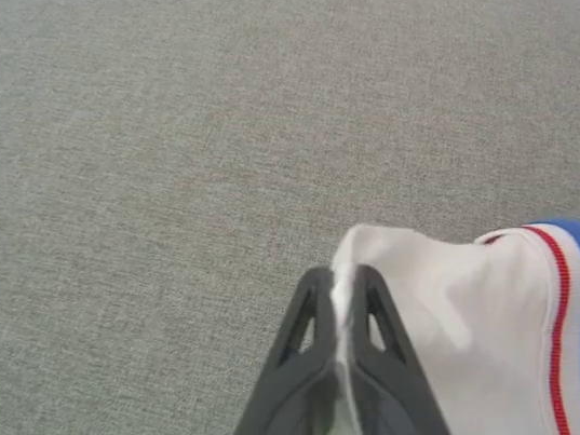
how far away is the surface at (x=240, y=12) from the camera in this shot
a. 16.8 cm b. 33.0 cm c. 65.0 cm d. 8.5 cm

b.

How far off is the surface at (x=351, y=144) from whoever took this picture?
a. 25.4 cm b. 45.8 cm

a.

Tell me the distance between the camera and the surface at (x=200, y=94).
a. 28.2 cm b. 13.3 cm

a.

